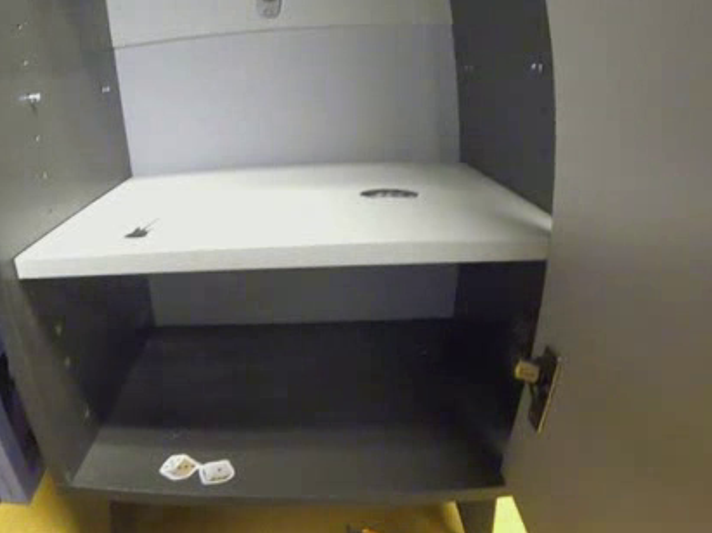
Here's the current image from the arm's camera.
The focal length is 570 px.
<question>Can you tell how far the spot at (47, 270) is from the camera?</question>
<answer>around 10.7 inches</answer>
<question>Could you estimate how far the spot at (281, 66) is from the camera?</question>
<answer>around 18.6 inches</answer>
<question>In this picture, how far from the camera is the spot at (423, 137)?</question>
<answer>around 19.9 inches</answer>
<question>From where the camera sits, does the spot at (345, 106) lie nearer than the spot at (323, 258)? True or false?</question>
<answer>false</answer>
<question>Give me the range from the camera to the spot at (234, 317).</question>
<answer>around 22.0 inches</answer>
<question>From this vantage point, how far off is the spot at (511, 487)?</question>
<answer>around 13.1 inches</answer>
